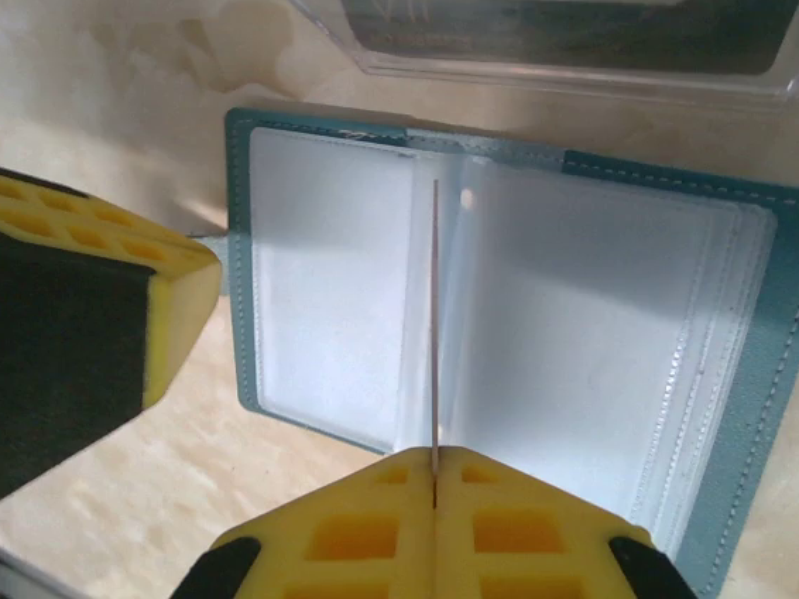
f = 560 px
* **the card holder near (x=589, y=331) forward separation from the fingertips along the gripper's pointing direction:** 5 cm
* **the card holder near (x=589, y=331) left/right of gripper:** right
